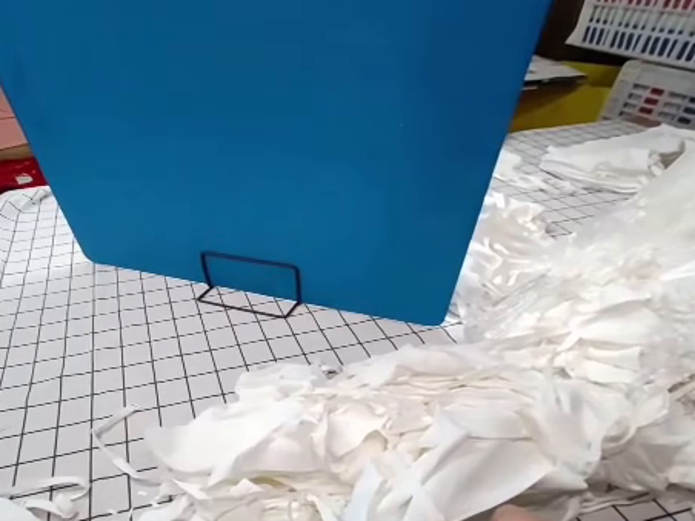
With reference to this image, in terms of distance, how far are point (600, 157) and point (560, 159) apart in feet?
0.227

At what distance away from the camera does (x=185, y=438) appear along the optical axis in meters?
0.412

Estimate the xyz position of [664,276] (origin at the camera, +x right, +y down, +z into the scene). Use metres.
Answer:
(0.362, 0.032, 0.619)

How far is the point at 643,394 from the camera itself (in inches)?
19.94

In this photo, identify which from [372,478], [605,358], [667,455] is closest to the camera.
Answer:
[372,478]

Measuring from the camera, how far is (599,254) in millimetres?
669

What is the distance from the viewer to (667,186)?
0.761 metres

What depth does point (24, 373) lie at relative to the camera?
54.0 cm

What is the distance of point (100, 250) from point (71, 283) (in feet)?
0.276

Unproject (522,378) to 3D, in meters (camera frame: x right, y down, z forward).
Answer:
(0.173, 0.159, 0.488)

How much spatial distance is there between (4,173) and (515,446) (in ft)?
7.306

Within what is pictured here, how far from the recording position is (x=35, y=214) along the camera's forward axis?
925mm

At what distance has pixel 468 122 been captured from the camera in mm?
476

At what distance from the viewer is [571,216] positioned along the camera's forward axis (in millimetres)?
974

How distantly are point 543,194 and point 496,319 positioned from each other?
0.585 meters

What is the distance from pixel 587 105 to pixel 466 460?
1835 millimetres

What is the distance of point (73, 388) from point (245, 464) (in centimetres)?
29.0

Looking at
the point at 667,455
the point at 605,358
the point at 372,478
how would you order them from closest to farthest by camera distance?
1. the point at 372,478
2. the point at 667,455
3. the point at 605,358

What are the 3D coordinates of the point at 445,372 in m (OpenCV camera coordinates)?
(0.097, 0.150, 0.479)

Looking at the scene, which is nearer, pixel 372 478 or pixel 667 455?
pixel 372 478

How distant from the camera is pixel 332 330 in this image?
25.29 inches

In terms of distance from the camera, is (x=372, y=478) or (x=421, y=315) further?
(x=421, y=315)
